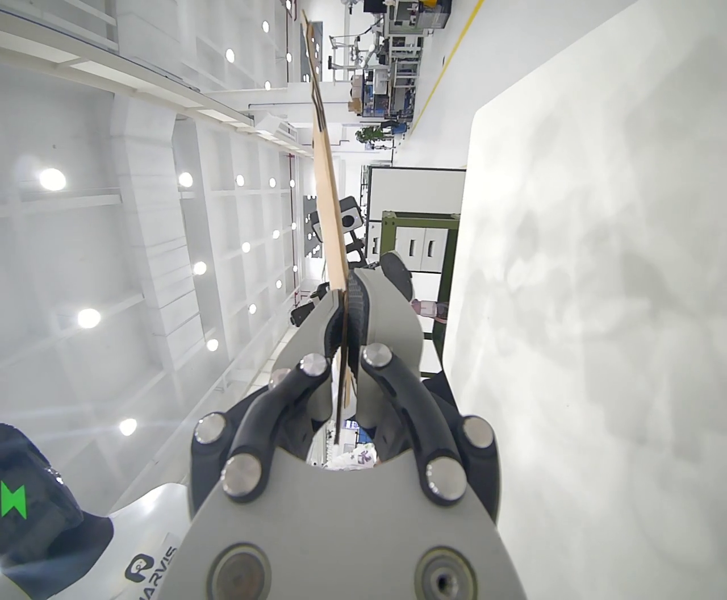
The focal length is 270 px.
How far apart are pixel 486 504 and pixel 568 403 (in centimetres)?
25.7

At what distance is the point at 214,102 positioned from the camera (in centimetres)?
400.5

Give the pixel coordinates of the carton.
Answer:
(329, 216)

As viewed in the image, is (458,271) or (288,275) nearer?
(458,271)

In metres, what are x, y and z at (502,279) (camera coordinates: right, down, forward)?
(0.210, -0.007, 0.382)

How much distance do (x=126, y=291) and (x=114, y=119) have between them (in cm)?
240.7

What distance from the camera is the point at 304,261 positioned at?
7.175 m

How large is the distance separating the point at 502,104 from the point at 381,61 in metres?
5.305

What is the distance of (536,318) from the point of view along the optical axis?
0.977 feet

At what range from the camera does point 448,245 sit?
1231 millimetres

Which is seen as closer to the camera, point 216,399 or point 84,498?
point 84,498

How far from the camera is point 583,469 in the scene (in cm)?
21.1

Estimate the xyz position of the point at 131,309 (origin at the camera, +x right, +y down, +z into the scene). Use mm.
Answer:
(-3393, 377, 3932)

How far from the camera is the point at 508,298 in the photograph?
36.2 cm

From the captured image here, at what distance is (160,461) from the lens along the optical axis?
12.715 ft

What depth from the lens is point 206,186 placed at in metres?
4.654

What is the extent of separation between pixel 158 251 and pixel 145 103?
2.097 metres

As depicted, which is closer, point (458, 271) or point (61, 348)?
point (458, 271)
